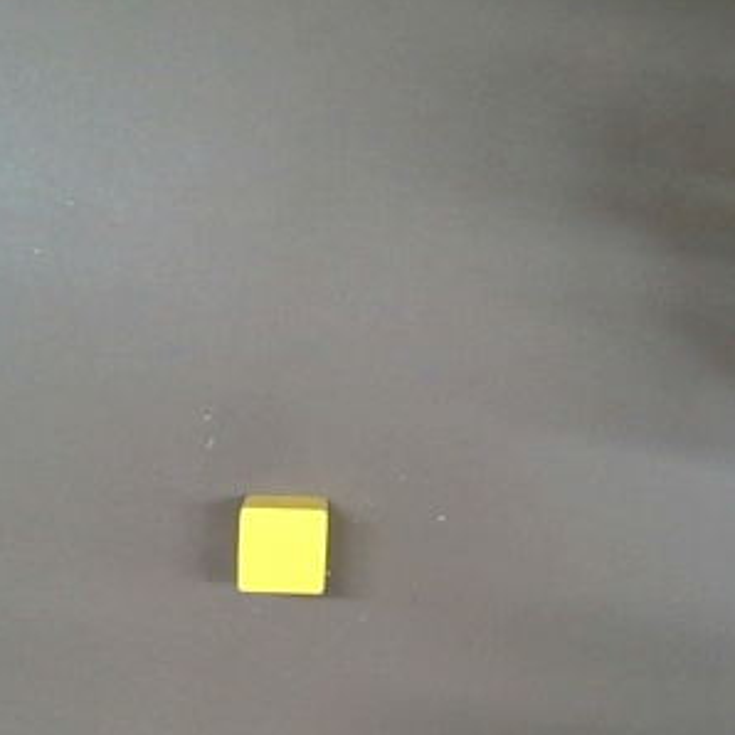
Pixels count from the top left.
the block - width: 51 mm
